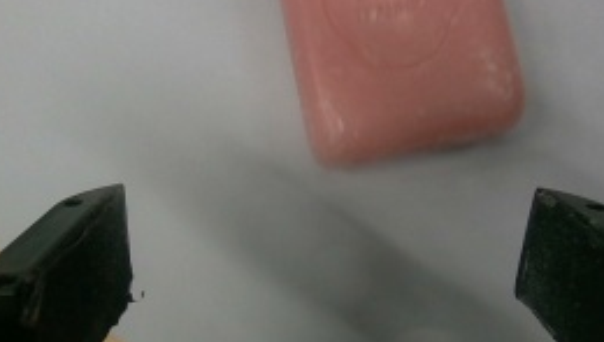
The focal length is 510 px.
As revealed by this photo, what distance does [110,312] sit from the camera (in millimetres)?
79

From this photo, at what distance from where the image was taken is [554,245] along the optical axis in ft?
0.288

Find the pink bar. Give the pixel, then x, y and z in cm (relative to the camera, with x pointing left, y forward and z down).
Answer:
(396, 29), at (-2.3, 12.5, -3.4)

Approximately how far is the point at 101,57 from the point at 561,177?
0.145m

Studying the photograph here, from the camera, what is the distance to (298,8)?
0.427 ft

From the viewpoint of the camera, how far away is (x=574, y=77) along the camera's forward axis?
0.493 ft

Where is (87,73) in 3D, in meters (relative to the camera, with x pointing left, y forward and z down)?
(0.070, 0.161, -0.032)

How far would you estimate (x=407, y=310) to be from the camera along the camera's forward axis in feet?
0.484

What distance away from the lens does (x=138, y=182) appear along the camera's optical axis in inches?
6.17

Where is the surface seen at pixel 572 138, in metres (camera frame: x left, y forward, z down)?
(-0.077, 0.149, -0.009)

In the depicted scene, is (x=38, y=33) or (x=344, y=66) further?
(x=38, y=33)

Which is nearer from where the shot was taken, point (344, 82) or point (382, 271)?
point (344, 82)

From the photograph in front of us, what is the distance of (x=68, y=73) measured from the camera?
0.162 metres

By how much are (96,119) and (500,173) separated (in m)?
0.125

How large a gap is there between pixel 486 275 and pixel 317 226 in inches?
1.99

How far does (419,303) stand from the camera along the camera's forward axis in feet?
0.484

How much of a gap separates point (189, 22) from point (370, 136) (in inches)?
2.93
